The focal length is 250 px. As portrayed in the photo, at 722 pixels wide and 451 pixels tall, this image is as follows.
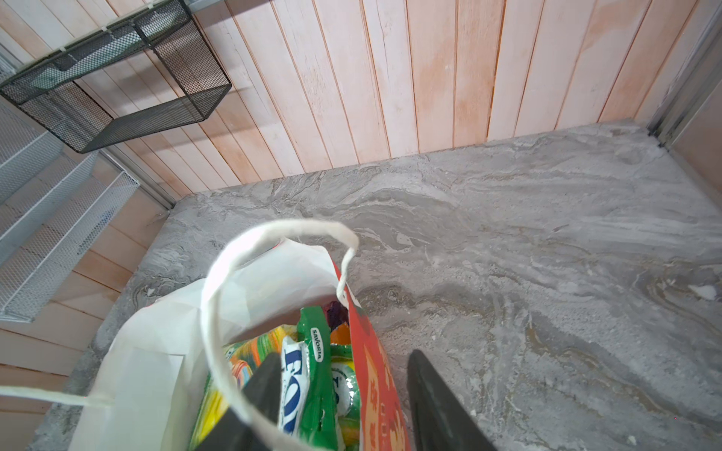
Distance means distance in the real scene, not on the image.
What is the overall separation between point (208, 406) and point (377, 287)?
0.910 ft

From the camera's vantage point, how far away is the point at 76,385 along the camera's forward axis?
0.500 meters

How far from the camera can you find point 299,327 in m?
0.203

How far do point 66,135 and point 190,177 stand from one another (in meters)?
0.269

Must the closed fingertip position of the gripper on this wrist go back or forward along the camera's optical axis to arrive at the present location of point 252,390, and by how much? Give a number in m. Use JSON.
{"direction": "back", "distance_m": 0.022}

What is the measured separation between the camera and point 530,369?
305mm

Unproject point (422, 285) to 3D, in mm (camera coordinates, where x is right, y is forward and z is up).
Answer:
(127, 402, -95)

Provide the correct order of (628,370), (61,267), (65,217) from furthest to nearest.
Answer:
(65,217) → (61,267) → (628,370)

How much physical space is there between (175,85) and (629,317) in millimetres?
833

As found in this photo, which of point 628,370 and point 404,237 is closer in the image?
point 628,370

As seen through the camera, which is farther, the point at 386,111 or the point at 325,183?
the point at 325,183

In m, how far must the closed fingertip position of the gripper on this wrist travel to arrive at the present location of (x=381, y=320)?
0.316

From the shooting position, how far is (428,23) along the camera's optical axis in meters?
0.406

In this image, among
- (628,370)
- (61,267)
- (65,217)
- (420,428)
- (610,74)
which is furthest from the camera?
(65,217)

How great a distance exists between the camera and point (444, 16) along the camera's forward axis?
396mm

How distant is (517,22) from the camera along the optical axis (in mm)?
389

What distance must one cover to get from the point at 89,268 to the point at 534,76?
1043mm

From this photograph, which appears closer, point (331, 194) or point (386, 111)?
point (386, 111)

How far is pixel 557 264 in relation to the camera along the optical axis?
1.185 feet

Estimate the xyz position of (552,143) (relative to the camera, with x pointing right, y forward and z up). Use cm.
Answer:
(40.1, 48.2, 14.1)

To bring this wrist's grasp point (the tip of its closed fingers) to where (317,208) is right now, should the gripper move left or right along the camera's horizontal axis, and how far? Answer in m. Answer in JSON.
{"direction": "left", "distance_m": 0.057}

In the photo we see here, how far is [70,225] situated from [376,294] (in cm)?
71.4

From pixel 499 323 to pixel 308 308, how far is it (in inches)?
11.11

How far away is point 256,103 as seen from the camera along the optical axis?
0.543 m

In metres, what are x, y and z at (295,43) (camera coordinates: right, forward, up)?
(-0.085, 0.451, 0.298)

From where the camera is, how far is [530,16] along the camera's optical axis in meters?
0.383

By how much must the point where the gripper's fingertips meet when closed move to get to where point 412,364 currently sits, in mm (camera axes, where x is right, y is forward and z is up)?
(25, -6, 4)
